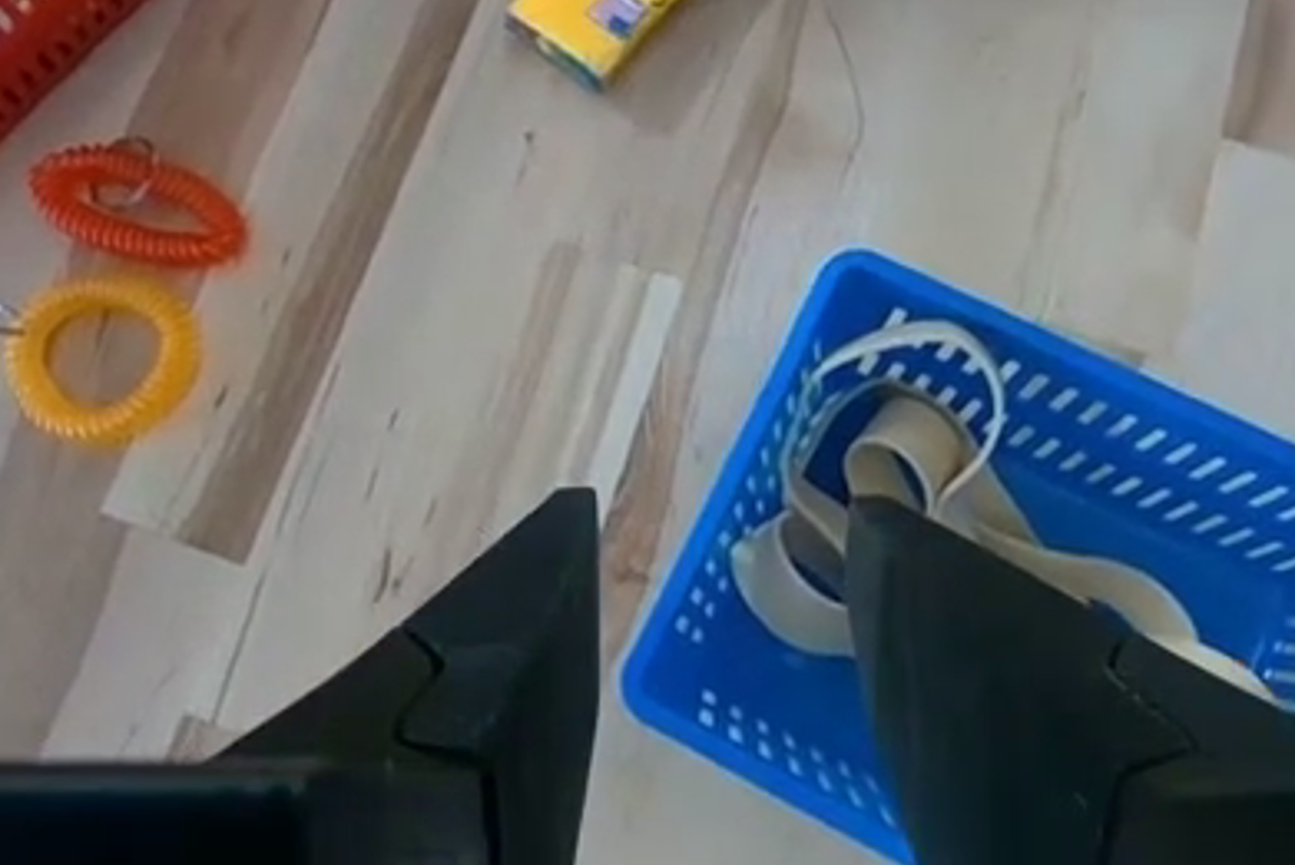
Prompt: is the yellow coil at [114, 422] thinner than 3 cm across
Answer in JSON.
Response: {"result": false}

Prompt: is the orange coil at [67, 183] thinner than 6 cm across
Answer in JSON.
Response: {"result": true}

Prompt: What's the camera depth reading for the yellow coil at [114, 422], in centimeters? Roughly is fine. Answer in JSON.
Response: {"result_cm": 29}

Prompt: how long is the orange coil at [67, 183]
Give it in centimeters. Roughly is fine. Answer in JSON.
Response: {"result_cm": 6}

